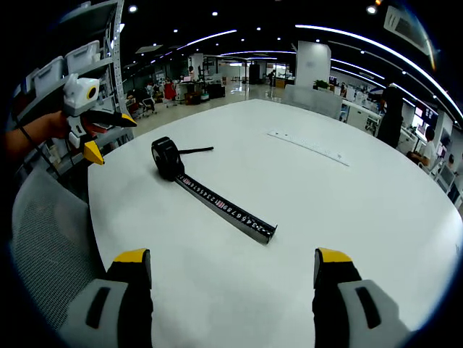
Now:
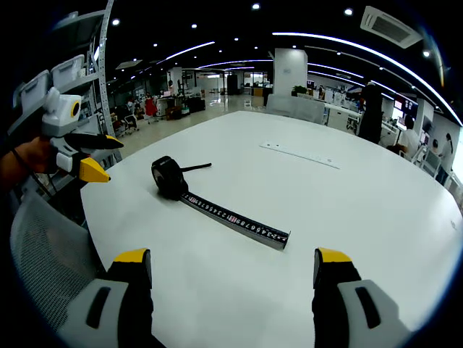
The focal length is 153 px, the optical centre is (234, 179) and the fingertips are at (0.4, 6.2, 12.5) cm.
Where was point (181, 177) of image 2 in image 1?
[178, 159]
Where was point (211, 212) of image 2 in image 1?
[201, 195]
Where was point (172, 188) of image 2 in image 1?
[168, 169]
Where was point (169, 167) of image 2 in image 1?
[167, 147]
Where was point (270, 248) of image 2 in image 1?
[254, 240]
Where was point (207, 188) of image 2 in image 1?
[205, 171]
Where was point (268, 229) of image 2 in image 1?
[254, 219]
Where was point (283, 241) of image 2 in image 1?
[267, 235]
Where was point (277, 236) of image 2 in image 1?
[262, 229]
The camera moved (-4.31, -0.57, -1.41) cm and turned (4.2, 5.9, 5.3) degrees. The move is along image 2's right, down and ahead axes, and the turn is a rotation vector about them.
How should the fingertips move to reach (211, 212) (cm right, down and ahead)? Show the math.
Match in image 1: (201, 195)
Lens distortion: small
Corrected for the turn = (201, 195) rotated by (-4.2, -5.9, -5.3) degrees = (186, 211)
Parallax in x = 186 - 211 = -25 px
Pixels from centre = 186 - 234 = -48 px
Depth = (focal length * move right - pixels from centre * move ahead) / parallax = (153 * (-4.31) - (-48) * (-1.41)) / (-25) = (-659.43 - 67.68) / (-25) = -727.11 / (-25) = 29.1 cm
Right of the camera = (x - centre x) * depth / focal length = (211 - 234) * 29.1 / 153 = -4.4 cm
Down from the camera = (y - centre y) * depth / focal length = (212 - 179) * 29.1 / 153 = 6.3 cm
Offset = (right, down, depth) - fingertips = (-4.4, 6.3, 29.1) - (0.4, 6.2, 12.5) = (-4.8, 0.1, 16.6) cm
Between the fingers? no
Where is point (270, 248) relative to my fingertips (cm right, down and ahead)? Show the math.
Match in image 1: (254, 240)
Lens distortion: too large to triangulate
Depth by eye ~ 23.0 cm
Right of the camera ~ 6.0 cm
Down from the camera ~ 11.3 cm
Offset = (right, down, depth) - fingertips = (6.0, 11.3, 23.0) - (0.4, 6.2, 12.5) = (5.6, 5.1, 10.5) cm
Between the fingers? no
